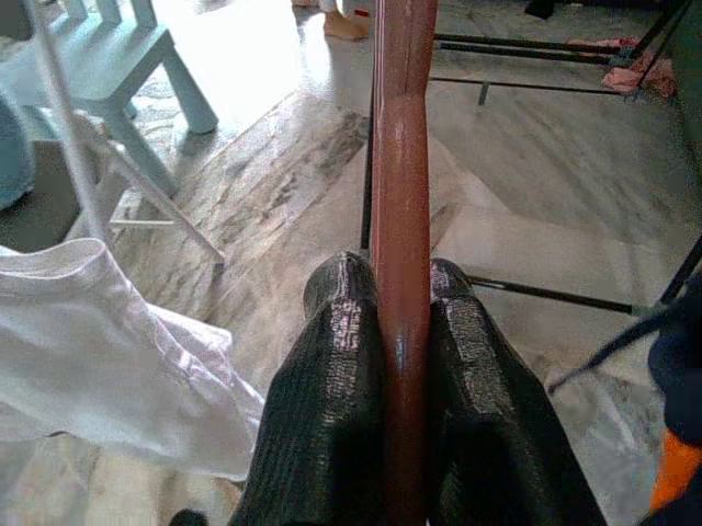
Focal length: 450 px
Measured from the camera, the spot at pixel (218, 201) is 104.9 centimetres away.
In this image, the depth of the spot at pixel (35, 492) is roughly 74.3 centimetres.
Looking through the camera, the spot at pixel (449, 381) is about 6.1 centimetres away.
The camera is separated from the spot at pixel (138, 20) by 96.7 centimetres.
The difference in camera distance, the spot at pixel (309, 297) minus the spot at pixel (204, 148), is -105.6 centimetres.
